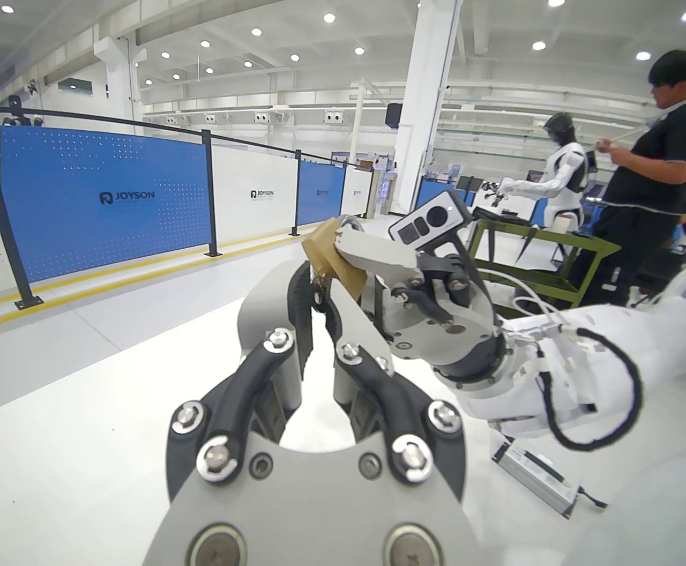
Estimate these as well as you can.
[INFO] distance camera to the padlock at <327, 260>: 0.15 m
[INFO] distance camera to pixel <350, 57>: 6.08 m
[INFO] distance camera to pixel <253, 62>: 6.47 m
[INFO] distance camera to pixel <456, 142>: 6.15 m
